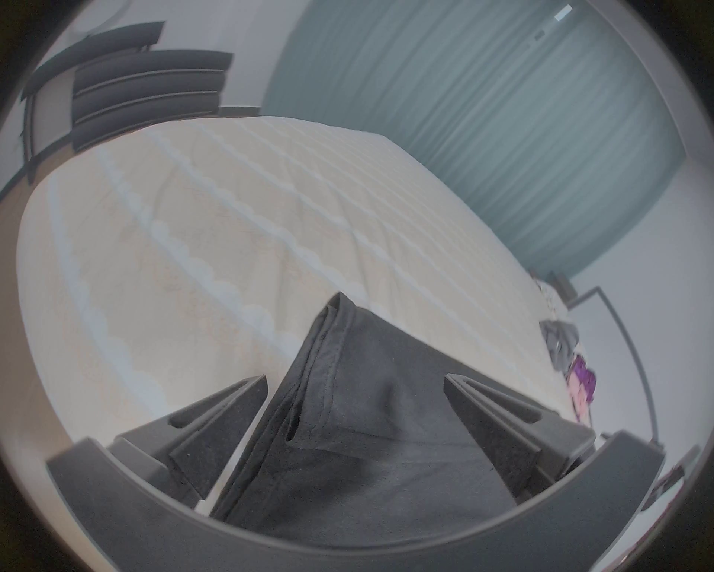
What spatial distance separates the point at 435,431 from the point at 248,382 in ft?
0.483

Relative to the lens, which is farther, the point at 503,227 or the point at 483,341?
the point at 503,227

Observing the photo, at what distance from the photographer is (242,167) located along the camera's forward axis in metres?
0.201

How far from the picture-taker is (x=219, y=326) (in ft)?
0.348

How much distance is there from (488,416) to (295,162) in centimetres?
35.6

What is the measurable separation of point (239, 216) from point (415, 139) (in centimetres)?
152.6

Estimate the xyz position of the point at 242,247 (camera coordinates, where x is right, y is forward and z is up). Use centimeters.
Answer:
(-9.5, 14.5, 3.2)

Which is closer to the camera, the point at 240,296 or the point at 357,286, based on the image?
the point at 240,296

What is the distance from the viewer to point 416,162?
96.6 centimetres

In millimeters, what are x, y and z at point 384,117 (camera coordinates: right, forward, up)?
(209, 1143, 1252)

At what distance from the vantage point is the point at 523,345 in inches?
13.75

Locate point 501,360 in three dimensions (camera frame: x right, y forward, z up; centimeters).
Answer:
(24.0, 26.0, -12.2)

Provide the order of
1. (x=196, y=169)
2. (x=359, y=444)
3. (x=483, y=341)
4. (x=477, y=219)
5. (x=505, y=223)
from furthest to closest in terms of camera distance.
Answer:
1. (x=505, y=223)
2. (x=477, y=219)
3. (x=483, y=341)
4. (x=196, y=169)
5. (x=359, y=444)

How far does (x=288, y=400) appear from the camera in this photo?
0.101 meters

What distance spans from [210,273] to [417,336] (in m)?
0.194

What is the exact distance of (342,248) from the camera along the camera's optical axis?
0.205m

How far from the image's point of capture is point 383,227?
0.279 metres

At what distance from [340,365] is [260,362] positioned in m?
0.052

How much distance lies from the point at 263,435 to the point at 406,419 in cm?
9.9

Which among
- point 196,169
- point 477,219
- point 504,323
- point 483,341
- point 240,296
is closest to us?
point 240,296

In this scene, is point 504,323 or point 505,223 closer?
point 504,323

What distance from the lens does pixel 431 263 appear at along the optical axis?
29.7 centimetres

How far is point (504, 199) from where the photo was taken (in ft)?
3.830
